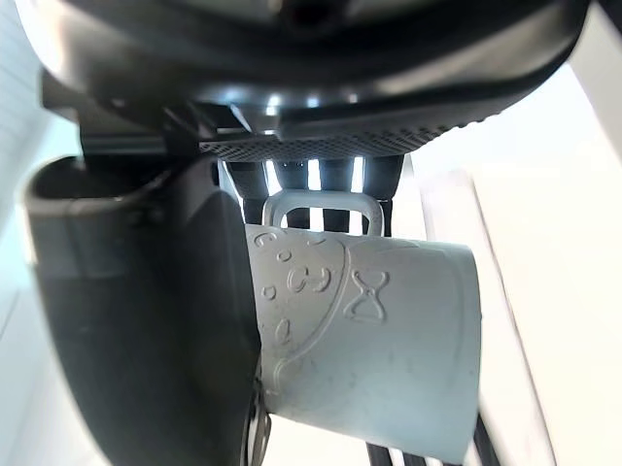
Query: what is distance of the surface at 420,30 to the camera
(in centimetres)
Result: approximately 4.1 cm
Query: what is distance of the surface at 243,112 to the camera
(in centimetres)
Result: approximately 5.3 cm
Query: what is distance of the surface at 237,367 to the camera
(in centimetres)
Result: approximately 6.3 cm
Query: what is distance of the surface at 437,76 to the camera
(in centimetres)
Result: approximately 4.7 cm
